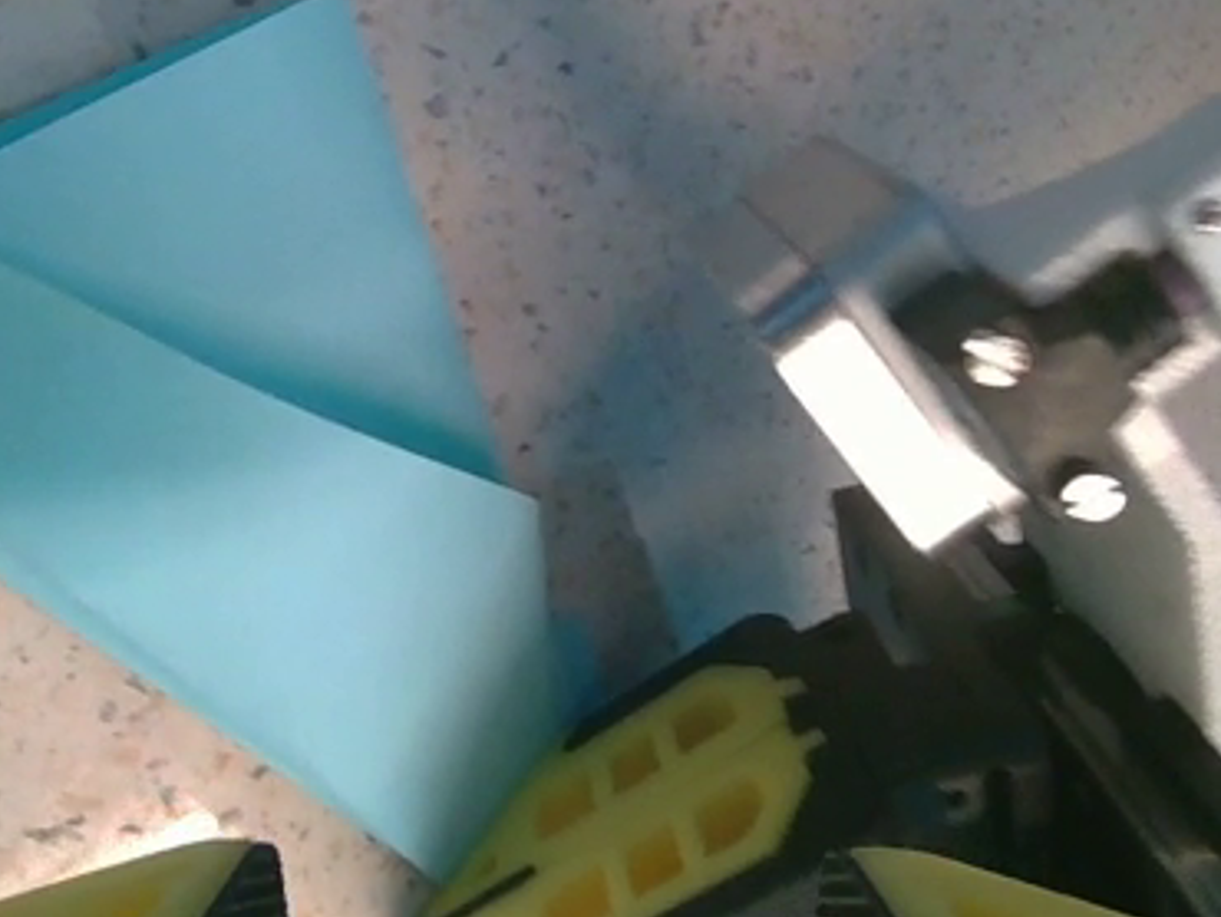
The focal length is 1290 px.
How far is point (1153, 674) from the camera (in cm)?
15.4
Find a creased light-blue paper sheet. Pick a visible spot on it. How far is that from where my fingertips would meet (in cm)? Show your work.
Where the fingertips would meet: at (551, 905), depth: about 9.3 cm
Creased light-blue paper sheet: at (259, 509), depth: about 14.8 cm
Ahead = object depth - fingertip depth = 14.8 - 9.3 = 5.5 cm
Right of the fingertips: about -3.3 cm
Down from the fingertips: about -2.6 cm
Distance = sqrt(ahead^2 + right^2 + down^2) = sqrt(5.5^2 + (-3.3)^2 + (-2.6)^2) = 6.9 cm
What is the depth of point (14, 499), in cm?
12.9
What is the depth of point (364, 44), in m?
0.167
